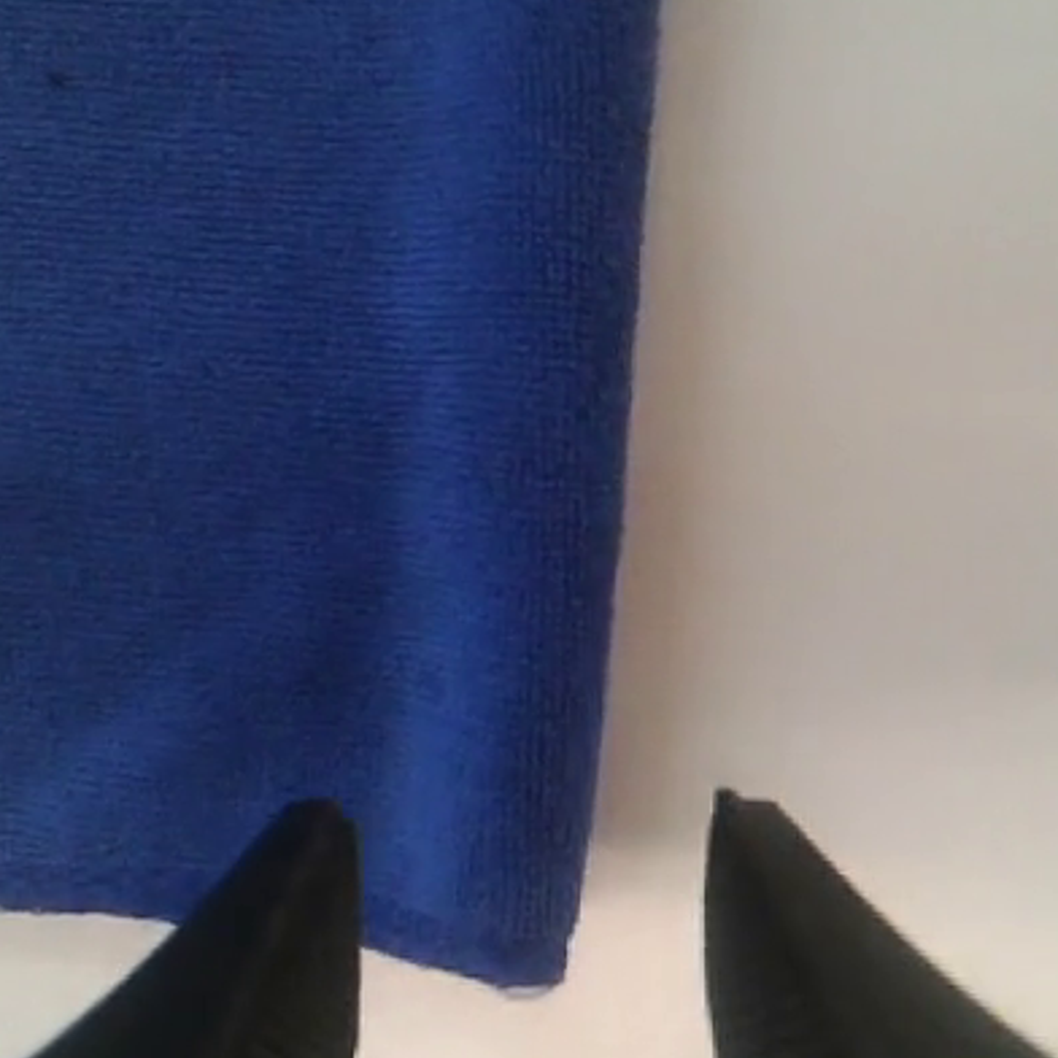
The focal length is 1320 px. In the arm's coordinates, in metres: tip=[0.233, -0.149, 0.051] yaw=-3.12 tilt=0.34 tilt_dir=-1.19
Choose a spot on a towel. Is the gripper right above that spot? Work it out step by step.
Towel: at (138, 414)
Going straight down, the gripper lands at: (549, 838)
Gap right in the picture ≈ -0.047 m
Gap up in the picture ≈ 0.045 m
Picture right, in the arm's axes = (cos(yaw), sin(yaw)) = (cos(-3.12), sin(-3.12)) = (-1.000, -0.022)
Picture up, in the arm's axes = (-sin(yaw), cos(yaw)) = (0.022, -1.000)
Move = gap right × picture right + gap up × picture up = -0.047 × (-1.000, -0.022) + 0.045 × (0.022, -1.000) = (0.048, -0.044) m
Goal = tip + move = (0.233, -0.149) + (0.048, -0.044) = (0.281, -0.193) m
Distance to move = √(0.048² + (-0.044)²) = 0.065 m
Lined up (within 0.02 m)? 0.065 ≥ 0.02, so no
